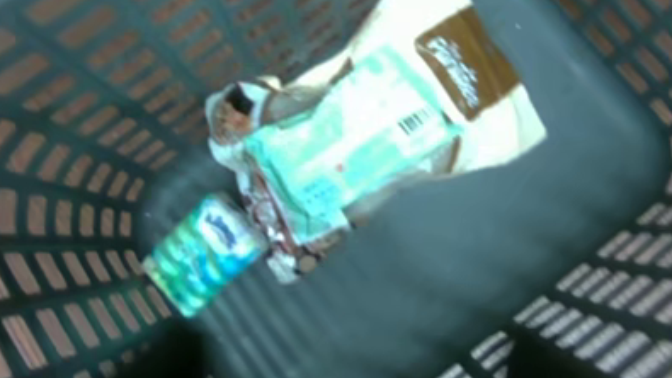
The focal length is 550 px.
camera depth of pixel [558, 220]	0.40m
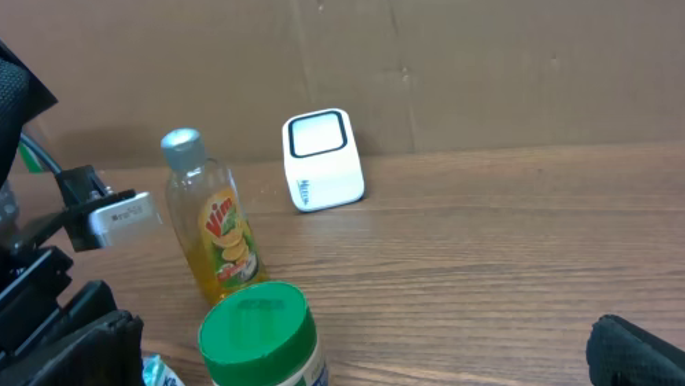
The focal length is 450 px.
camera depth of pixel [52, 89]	0.86m
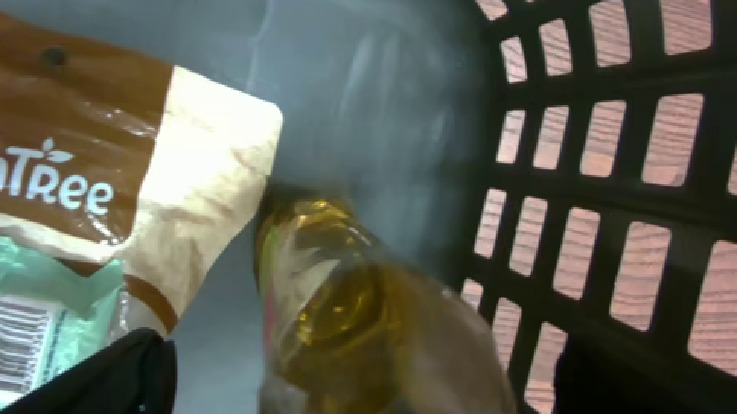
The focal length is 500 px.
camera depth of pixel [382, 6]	0.19m
